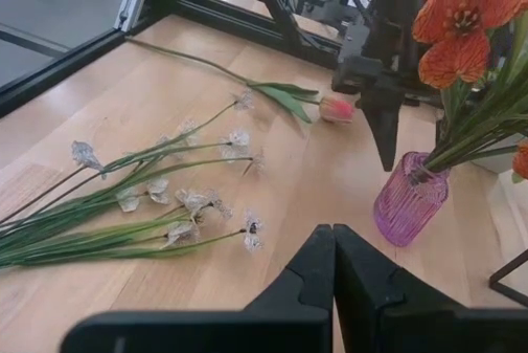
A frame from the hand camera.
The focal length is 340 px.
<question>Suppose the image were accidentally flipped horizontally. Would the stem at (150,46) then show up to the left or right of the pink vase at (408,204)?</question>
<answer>right</answer>
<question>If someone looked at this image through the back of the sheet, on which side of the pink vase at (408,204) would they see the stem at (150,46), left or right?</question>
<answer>right</answer>
